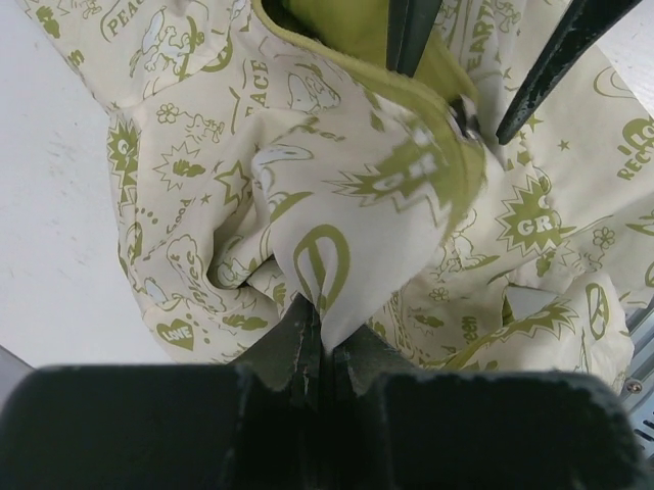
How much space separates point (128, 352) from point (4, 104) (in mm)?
279

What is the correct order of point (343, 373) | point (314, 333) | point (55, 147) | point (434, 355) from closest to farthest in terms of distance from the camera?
point (343, 373) → point (314, 333) → point (434, 355) → point (55, 147)

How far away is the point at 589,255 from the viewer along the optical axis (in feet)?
0.943

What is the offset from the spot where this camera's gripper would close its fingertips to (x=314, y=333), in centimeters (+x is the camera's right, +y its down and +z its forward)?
(-0.3, 0.3, -5.1)

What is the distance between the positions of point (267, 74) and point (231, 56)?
1.19 inches

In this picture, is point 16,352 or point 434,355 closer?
point 434,355

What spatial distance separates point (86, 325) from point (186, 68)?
32.0 cm

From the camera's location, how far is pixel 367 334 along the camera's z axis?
0.319 feet

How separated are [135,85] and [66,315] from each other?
30.0 centimetres

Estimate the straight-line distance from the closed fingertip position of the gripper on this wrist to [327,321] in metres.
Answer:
0.045

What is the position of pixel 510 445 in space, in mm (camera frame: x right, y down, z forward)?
(14, 15, 30)

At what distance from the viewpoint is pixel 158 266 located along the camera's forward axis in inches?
8.82

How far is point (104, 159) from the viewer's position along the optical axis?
1.246 feet

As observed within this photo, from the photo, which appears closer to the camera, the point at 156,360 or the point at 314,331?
the point at 314,331

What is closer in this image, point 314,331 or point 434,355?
point 314,331

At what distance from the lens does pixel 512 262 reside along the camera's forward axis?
29.1cm

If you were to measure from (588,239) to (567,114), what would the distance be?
8.9cm

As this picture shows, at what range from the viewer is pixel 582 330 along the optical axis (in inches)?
7.33

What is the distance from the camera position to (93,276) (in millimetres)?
418

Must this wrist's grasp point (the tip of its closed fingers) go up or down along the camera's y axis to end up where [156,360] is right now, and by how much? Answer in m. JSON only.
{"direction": "down", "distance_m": 0.101}

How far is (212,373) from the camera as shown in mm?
34

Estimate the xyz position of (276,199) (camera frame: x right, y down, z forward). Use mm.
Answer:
(-15, -15, 120)

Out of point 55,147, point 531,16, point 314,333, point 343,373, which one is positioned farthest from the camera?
point 55,147

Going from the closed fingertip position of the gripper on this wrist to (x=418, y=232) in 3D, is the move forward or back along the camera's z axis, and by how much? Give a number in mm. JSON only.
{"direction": "back", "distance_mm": 41}

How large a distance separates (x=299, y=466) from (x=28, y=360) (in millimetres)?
552

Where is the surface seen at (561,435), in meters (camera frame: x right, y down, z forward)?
(0.018, 0.014, 0.030)

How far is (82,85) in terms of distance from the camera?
0.367 metres
